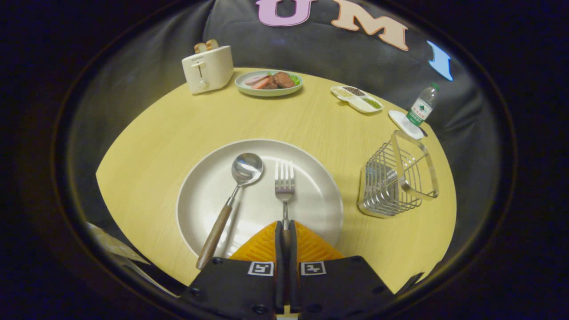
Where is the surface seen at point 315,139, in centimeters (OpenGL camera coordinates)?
(5.6, 6.0, -27.9)

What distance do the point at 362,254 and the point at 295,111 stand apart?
36.0 centimetres

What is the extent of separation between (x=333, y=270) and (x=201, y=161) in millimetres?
206

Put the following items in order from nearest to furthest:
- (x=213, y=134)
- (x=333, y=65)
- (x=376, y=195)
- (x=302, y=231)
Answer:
(x=302, y=231) < (x=376, y=195) < (x=213, y=134) < (x=333, y=65)

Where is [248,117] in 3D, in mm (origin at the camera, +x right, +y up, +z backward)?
(-87, 126, -304)

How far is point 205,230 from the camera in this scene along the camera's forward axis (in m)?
0.153

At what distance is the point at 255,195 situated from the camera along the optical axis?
19.5cm

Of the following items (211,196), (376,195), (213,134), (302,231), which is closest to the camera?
(302,231)

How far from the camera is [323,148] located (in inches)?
10.46

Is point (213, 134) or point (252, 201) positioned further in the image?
point (213, 134)

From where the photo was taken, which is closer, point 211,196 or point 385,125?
point 211,196

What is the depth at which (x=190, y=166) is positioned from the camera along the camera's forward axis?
0.711 ft

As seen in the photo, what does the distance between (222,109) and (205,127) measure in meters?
0.083

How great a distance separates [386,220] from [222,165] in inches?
11.30

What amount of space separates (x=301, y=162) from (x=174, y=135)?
0.292 meters

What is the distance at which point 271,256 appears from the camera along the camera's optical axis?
79mm

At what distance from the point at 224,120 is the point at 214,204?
21.7cm

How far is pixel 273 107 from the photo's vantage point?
0.332m

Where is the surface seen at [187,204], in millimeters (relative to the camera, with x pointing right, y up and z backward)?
(-137, -60, -159)

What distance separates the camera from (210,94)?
36.3 centimetres

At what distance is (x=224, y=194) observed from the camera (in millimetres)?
189

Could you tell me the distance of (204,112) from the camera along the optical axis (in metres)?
0.309

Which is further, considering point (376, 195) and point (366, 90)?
point (366, 90)
